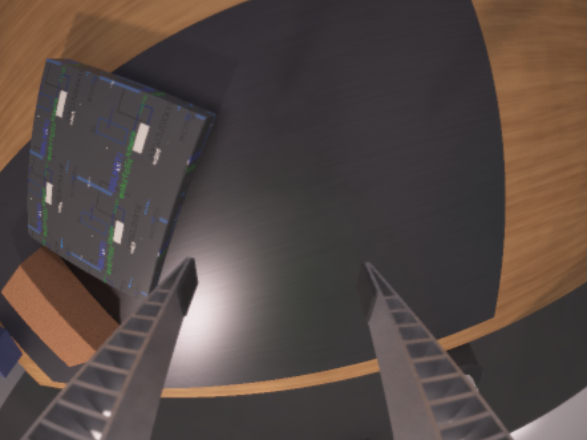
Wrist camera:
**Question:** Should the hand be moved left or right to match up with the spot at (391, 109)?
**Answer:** Right

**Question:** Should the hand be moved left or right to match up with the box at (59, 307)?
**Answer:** Left

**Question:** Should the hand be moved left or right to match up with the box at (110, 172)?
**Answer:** Left

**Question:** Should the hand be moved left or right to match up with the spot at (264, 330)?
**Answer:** Left

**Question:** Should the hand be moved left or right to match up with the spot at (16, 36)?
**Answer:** Left

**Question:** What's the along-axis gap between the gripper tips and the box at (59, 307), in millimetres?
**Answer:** ~29 mm

